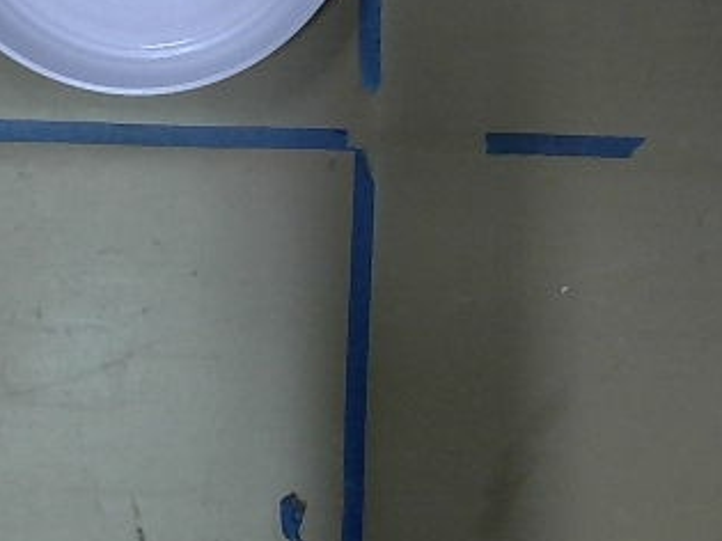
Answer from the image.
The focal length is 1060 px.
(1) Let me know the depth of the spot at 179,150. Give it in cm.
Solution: From where the picture was taken, the spot at 179,150 is about 46.6 cm away.
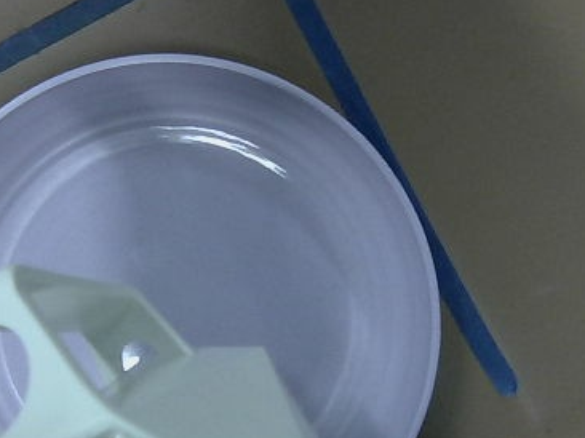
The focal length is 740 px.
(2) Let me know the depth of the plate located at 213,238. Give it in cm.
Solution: From where the picture was taken, the plate located at 213,238 is about 27.9 cm away.
